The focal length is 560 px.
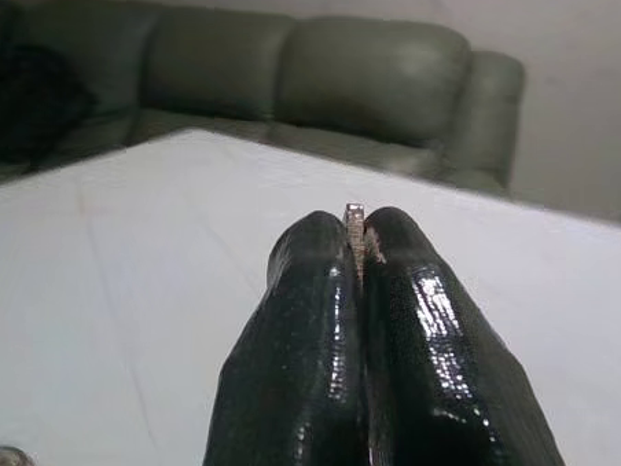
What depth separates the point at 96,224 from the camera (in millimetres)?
536

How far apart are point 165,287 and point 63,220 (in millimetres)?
169

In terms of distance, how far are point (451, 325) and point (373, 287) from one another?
0.01 m

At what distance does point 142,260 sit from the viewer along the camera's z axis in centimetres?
47.7

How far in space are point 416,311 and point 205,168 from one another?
77.9 cm

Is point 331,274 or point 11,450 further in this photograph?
point 11,450

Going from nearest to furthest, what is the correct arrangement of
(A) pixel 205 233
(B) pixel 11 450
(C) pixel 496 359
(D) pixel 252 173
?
(C) pixel 496 359 → (B) pixel 11 450 → (A) pixel 205 233 → (D) pixel 252 173

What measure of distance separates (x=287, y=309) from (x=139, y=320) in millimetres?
351

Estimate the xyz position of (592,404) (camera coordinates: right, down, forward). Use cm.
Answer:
(18.2, 11.0, 36.5)

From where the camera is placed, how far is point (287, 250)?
0.08 metres

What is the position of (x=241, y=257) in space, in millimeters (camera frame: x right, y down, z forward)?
(-62, 22, 503)

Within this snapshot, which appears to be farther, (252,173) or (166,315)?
(252,173)

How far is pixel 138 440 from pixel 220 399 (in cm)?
25.7

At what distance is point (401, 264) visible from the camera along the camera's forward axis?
0.08 metres

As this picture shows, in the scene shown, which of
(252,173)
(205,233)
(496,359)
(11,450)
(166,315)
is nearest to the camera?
(496,359)

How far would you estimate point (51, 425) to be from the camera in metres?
0.30

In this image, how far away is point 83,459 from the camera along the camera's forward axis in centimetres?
27.8

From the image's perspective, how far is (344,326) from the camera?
0.220 ft

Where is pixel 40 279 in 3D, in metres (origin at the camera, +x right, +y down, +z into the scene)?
(-0.209, 0.036, 0.431)

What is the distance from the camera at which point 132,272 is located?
17.93 inches

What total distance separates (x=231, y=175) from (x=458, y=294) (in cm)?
74.8

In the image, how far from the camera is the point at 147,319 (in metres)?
0.40

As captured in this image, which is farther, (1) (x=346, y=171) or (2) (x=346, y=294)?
(1) (x=346, y=171)
